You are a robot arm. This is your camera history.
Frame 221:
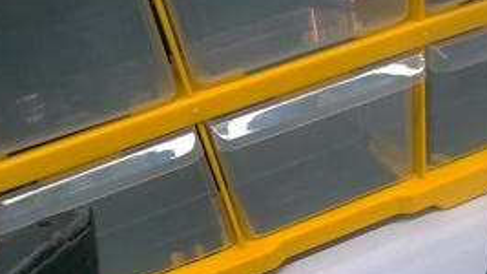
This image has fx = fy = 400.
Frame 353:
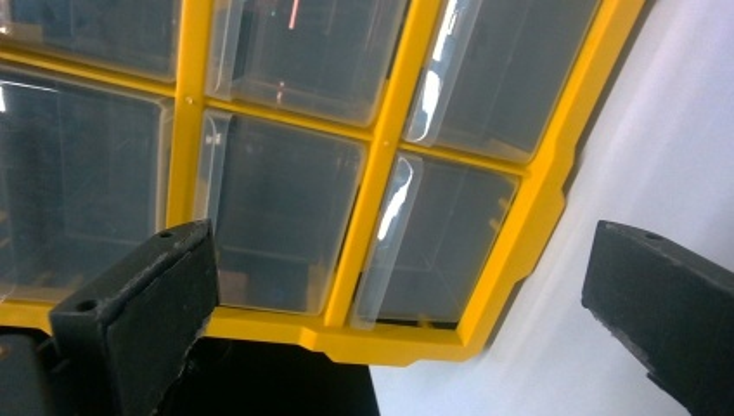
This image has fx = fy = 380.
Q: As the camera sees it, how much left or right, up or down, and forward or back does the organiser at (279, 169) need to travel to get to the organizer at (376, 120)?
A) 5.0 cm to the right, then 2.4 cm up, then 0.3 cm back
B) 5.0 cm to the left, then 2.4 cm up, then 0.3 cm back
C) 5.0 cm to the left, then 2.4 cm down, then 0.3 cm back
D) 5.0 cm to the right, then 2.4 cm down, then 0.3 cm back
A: A)
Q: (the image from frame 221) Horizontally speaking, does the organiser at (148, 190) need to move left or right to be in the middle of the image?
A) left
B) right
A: B)
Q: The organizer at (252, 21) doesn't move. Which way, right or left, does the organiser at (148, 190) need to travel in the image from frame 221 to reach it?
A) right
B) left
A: A)
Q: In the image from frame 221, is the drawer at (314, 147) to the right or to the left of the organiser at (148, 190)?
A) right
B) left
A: A)
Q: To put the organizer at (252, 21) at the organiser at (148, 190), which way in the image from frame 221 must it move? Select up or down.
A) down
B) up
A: A)
